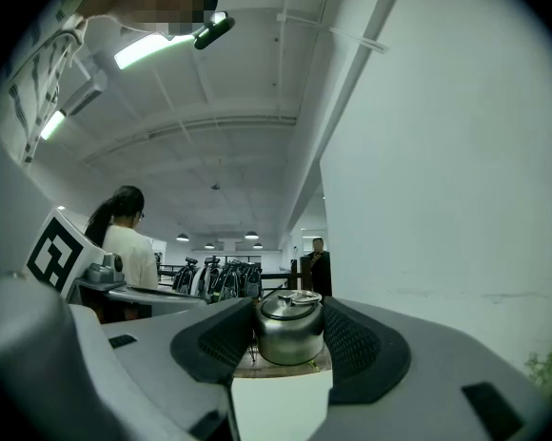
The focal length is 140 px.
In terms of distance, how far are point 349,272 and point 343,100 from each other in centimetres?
106.2

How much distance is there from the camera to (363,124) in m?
0.587

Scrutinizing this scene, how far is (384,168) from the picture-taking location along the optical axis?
0.480 metres

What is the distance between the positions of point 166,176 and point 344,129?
4.508 meters

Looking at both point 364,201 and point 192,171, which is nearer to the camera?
point 364,201

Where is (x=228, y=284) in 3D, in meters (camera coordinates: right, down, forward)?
(-0.519, 0.689, 1.448)

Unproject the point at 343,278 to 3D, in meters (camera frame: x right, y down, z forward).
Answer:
(0.428, 0.375, 0.822)

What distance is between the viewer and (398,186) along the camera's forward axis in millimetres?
418

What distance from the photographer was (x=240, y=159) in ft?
10.593

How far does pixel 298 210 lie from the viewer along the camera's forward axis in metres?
2.623

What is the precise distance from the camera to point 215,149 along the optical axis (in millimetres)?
2898

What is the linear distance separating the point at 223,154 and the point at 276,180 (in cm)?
159.8

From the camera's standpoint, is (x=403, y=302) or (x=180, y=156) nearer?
(x=403, y=302)

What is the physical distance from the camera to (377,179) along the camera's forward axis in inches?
20.99

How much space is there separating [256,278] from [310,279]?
86.1cm

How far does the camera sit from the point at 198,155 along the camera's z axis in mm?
2959
